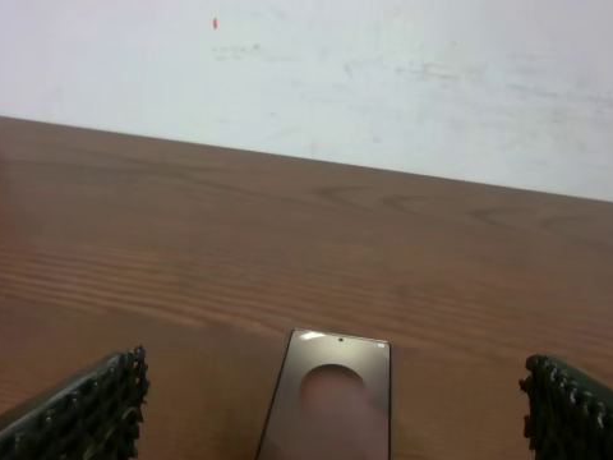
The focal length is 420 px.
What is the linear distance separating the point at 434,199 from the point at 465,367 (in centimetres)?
27.8

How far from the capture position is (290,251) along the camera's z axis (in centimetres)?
41.7

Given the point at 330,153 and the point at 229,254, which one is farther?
the point at 330,153

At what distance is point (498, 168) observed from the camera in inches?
22.96

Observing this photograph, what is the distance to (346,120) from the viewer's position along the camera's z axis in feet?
1.890

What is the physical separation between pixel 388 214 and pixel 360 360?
233mm

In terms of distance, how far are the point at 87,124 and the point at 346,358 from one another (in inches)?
21.30

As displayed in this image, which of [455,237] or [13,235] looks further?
[455,237]

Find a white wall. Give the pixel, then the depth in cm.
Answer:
(354, 77), 54.5 cm

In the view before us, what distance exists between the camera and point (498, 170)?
58.5cm

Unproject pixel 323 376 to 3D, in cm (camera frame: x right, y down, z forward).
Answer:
(1.3, 10.3, 29.1)

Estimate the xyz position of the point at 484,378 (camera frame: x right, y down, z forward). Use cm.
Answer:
(13.2, 11.0, 29.6)

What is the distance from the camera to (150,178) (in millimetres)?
522

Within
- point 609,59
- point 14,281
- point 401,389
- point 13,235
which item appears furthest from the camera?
point 609,59

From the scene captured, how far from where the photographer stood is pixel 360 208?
1.638ft

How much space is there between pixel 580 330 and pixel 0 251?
0.515m

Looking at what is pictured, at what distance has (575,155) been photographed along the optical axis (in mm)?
561

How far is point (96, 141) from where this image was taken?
0.601 metres
